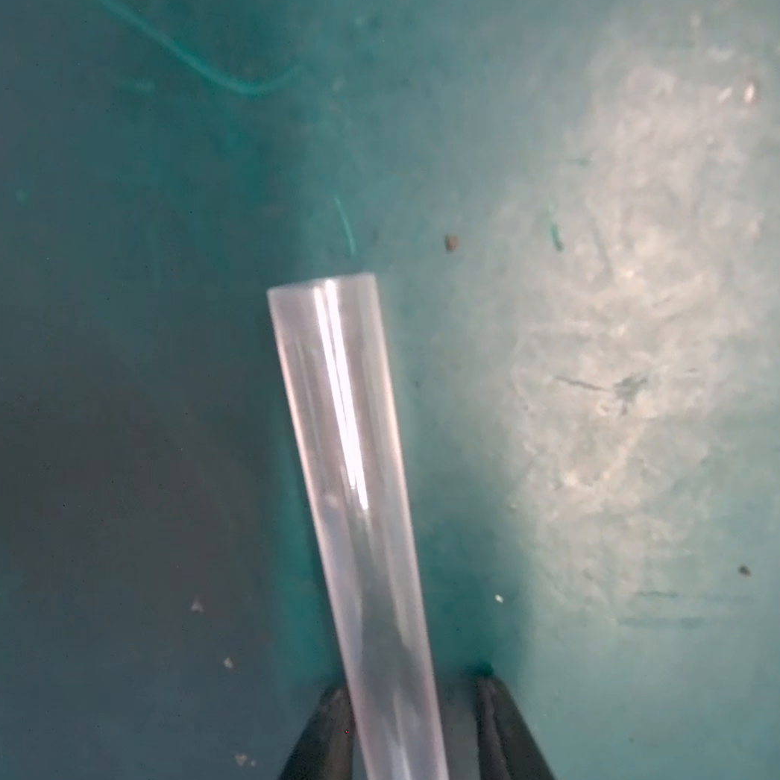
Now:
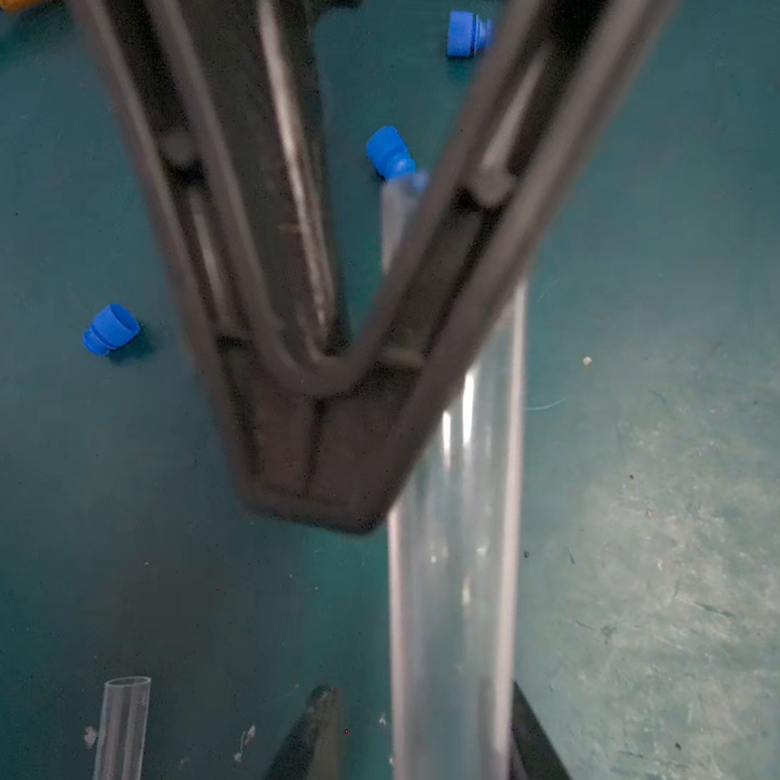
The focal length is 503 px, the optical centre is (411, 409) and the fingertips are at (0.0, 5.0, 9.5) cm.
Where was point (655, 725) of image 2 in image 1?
[705, 542]
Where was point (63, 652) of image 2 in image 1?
out of view
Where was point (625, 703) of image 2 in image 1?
[652, 515]
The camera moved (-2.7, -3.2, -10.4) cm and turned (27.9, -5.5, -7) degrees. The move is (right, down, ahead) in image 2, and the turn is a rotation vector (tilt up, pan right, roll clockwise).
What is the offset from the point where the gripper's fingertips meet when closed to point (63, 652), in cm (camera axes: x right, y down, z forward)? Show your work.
Same point in image 1: out of view, so can't triangulate
Depth by eye ~ 19.0 cm
Right of the camera ~ -13.2 cm
Down from the camera ~ 8.5 cm
From the fingertips = (right, down, depth) - fingertips = (-13.2, 8.5, 19.0) - (0.0, 5.0, 9.5) = (-13.2, 3.5, 9.5) cm
Between the fingers? no
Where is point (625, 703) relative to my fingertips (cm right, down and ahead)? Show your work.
Same point in image 1: (652, 515)
Lens distortion: small, but non-square pixels can throw off triangulation
Depth by eye ~ 16.5 cm
Right of the camera ~ 7.0 cm
Down from the camera ~ 9.0 cm
From the fingertips = (right, down, depth) - fingertips = (7.0, 9.0, 16.5) - (0.0, 5.0, 9.5) = (7.0, 4.0, 7.0) cm
Between the fingers? no
